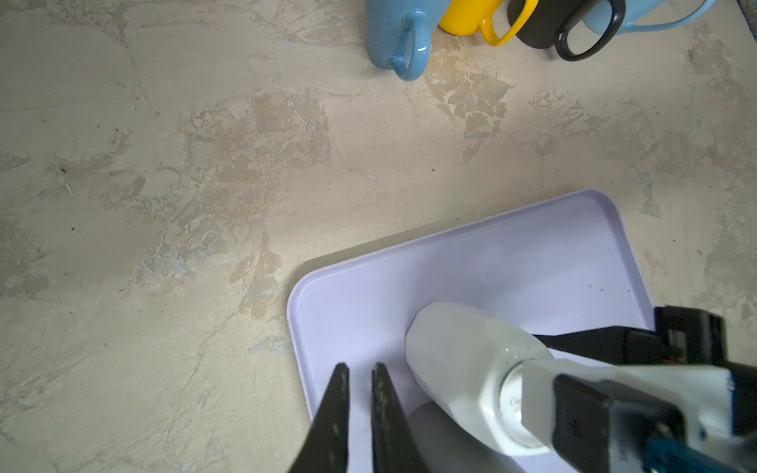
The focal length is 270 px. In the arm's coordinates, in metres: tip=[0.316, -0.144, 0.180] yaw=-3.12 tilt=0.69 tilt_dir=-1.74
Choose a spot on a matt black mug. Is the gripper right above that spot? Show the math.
Matt black mug: at (556, 15)
Spot straight below the gripper: (340, 323)
Offset right in the image ≈ 0.234 m
Offset up in the image ≈ 0.309 m
Image right, in the arm's axes = (cos(yaw), sin(yaw)) = (cos(-3.12), sin(-3.12)) = (-1.000, -0.022)
Image up, in the arm's axes = (-sin(yaw), cos(yaw)) = (0.022, -1.000)
Move = offset right × image right + offset up × image up = 0.234 × (-1.000, -0.022) + 0.309 × (0.022, -1.000) = (-0.227, -0.314) m
Goal = tip + move = (0.316, -0.144) + (-0.227, -0.314) = (0.089, -0.458) m
Distance to move = √((-0.227)² + (-0.314)²) = 0.387 m
Lined up (within 0.02 m)? 0.387 ≥ 0.02, so no
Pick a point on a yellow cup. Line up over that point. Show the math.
Yellow cup: at (466, 18)
Spot straight below the gripper: (340, 323)
Offset right in the image ≈ 0.128 m
Offset up in the image ≈ 0.295 m
Image right, in the arm's axes = (cos(yaw), sin(yaw)) = (cos(-3.12), sin(-3.12)) = (-1.000, -0.022)
Image up, in the arm's axes = (-sin(yaw), cos(yaw)) = (0.022, -1.000)
Move = offset right × image right + offset up × image up = 0.128 × (-1.000, -0.022) + 0.295 × (0.022, -1.000) = (-0.122, -0.298) m
Goal = tip + move = (0.316, -0.144) + (-0.122, -0.298) = (0.194, -0.442) m
Distance to move = √((-0.122)² + (-0.298)²) = 0.322 m
Lined up before moving (within 0.02 m)? 0.322 ≥ 0.02, so no
